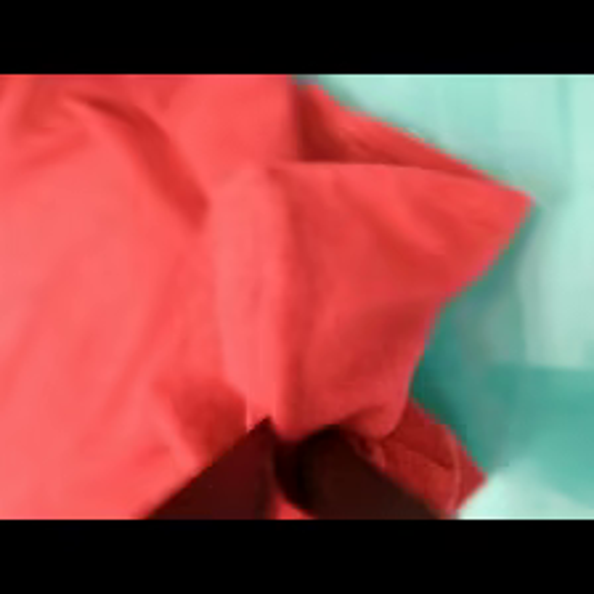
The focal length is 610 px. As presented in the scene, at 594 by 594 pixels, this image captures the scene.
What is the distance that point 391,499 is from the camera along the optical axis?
0.11 metres
